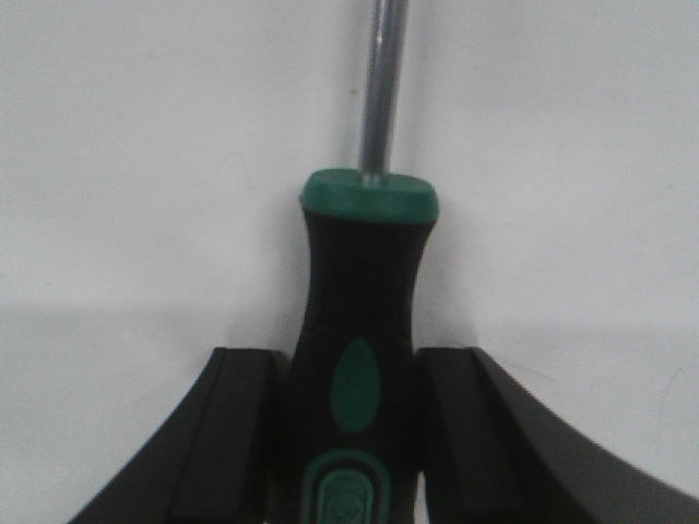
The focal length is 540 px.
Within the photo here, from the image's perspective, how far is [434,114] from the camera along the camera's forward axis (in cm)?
11.1

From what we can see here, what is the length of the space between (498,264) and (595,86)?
42 mm

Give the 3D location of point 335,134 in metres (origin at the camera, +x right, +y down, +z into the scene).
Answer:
(-0.003, -0.023, 0.110)

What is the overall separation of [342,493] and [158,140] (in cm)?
7.7

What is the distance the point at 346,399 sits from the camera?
9.6 centimetres

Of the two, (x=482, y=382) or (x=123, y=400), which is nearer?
(x=482, y=382)

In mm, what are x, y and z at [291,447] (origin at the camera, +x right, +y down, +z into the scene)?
(-11, 36, 97)

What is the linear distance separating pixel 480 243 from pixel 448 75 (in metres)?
0.036

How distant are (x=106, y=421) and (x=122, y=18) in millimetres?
86

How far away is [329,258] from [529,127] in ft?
0.171

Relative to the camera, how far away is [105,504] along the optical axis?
6.5 cm

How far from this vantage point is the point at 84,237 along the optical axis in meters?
0.114

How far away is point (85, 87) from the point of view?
10.7 cm

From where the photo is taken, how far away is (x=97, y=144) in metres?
0.109

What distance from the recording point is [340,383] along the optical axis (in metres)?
0.096

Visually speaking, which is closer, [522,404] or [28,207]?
[522,404]

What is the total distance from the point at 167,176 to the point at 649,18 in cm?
10.2

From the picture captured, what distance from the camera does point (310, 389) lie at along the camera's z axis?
0.317ft

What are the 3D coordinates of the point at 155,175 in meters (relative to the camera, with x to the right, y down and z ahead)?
(-0.040, -0.014, 0.112)

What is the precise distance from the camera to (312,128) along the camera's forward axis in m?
0.109

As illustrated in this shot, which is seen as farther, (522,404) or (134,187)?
(134,187)
